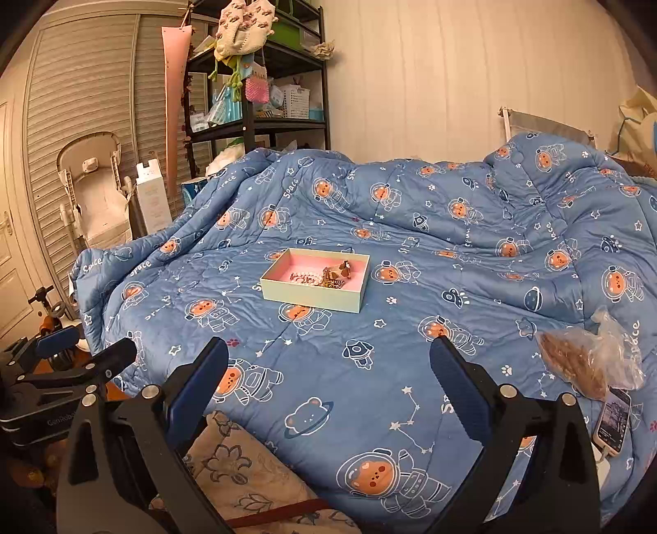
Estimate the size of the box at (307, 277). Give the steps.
Physical size ≈ 21.4 cm
Opposite edges: (265, 272), (365, 284)
Size in pixels = √((365 - 265)² + (284 - 272)²) = 101 px
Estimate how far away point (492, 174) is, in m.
0.721
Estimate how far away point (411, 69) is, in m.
1.121
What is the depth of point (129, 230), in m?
1.175
